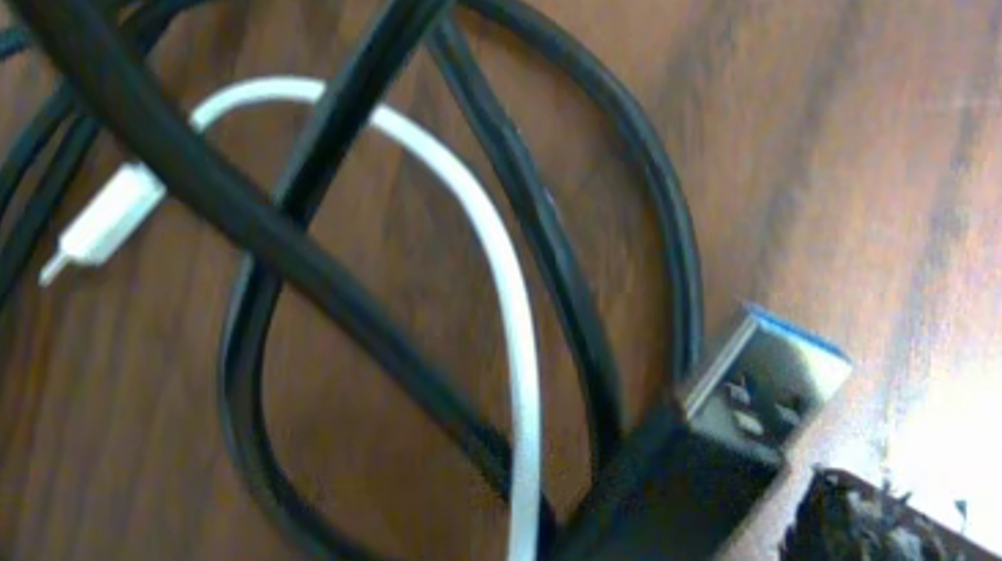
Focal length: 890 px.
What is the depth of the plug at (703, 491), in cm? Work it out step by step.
Actual size ≈ 1.6 cm
Opposite edges: (629, 435), (744, 523)
Apparent size = sqrt((744 - 629)^2 + (523 - 435)^2) = 145 px
Depth = focal length * actual size / apparent size = 890 * 1.6 / 145 = 9.8 cm
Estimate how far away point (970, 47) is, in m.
0.122
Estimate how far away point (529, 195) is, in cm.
12.2
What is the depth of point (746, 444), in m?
0.098
